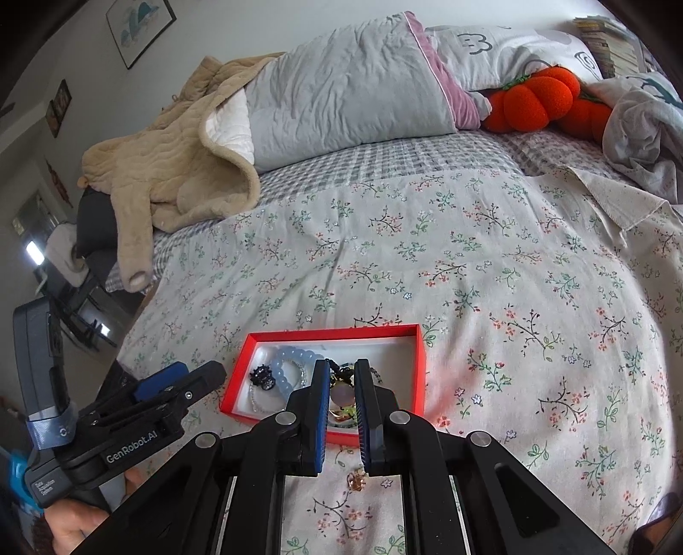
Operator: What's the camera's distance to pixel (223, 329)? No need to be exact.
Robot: 15 inches
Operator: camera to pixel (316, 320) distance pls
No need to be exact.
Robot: 13 inches
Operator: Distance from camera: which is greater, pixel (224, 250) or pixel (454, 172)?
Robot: pixel (224, 250)
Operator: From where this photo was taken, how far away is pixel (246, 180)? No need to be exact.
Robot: 21 inches
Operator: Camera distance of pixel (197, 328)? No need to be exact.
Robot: 16 inches
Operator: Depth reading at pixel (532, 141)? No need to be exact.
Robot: 16 inches
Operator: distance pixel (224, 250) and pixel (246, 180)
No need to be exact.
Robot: 7 inches
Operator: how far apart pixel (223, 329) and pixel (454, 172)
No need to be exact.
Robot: 18 inches
